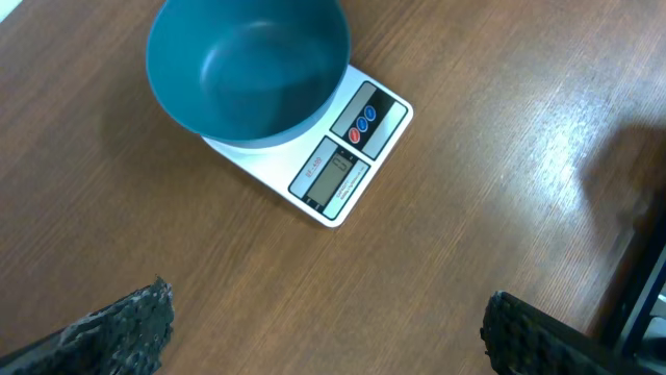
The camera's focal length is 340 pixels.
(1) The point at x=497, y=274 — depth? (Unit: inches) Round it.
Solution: approx. 13 in
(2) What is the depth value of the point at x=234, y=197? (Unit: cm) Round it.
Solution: approx. 35 cm
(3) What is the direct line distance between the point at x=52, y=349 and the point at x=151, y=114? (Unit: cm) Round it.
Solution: approx. 37 cm
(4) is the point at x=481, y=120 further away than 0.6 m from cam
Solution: no
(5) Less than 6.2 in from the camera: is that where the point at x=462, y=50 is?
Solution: no
